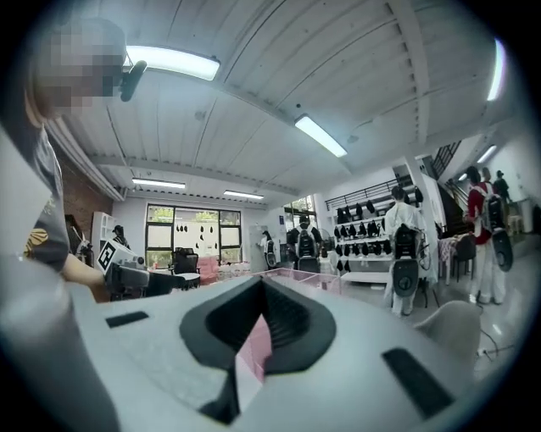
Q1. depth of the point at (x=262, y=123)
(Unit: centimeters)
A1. It's 163.3 centimeters away.

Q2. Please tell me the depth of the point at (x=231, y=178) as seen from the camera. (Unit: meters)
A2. Its depth is about 3.008 meters.

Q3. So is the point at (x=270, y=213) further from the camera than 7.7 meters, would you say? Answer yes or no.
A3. no

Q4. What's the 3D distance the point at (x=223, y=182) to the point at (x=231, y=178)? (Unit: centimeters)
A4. Roughly 23.4 centimeters.

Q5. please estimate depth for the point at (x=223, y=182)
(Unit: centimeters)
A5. Maybe 298.1 centimeters.

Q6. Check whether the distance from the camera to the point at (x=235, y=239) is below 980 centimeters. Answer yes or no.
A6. yes

